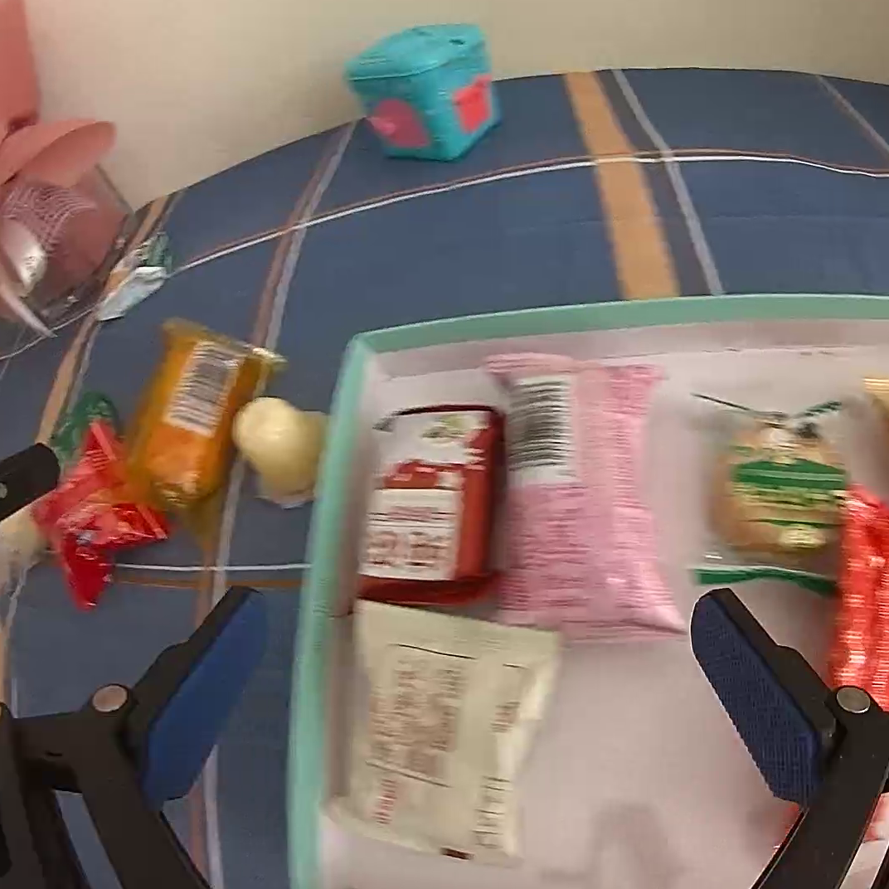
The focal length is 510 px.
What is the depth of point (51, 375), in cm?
33.4
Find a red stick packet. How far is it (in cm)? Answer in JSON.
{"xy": [873, 603], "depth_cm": 11.8}
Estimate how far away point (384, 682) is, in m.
0.150
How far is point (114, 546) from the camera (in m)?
0.208
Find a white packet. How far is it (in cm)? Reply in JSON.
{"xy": [446, 727], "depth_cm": 13.9}
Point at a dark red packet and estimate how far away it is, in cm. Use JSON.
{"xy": [434, 503], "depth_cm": 17.1}
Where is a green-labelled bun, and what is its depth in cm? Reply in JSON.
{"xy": [778, 495], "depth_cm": 14.6}
